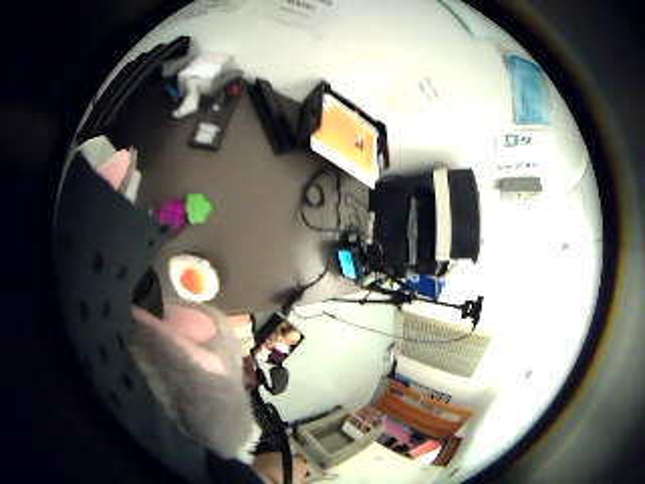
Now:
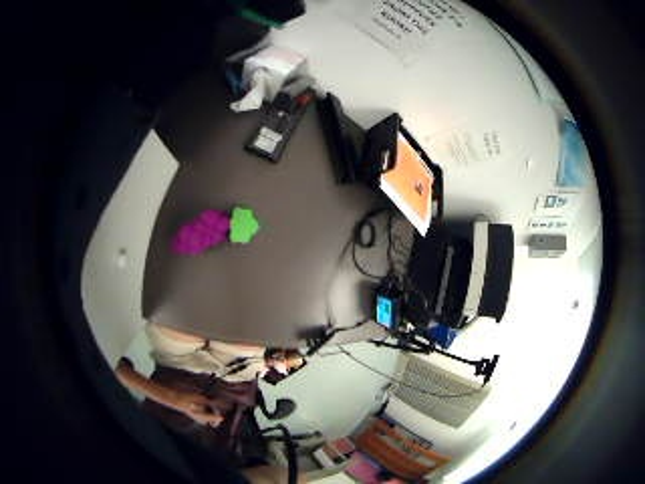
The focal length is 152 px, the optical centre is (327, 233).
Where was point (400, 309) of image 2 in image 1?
[360, 259]
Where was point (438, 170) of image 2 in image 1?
[380, 125]
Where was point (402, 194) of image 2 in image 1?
[341, 152]
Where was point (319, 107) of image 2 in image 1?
[251, 93]
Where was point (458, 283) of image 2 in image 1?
[429, 232]
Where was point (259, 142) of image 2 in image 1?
[200, 136]
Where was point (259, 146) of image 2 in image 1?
[200, 139]
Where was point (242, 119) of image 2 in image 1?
[184, 122]
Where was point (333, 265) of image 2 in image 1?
[289, 229]
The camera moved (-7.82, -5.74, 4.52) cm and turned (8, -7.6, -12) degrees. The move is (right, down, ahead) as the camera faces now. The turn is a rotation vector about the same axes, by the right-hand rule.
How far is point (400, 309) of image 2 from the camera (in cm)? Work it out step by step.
Same point in image 1: (360, 259)
Lens distortion: too large to triangulate
Estimated depth: about 41.3 cm
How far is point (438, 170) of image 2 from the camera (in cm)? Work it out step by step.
Same point in image 1: (380, 125)
Lens distortion: too large to triangulate
Estimated depth: about 53.8 cm
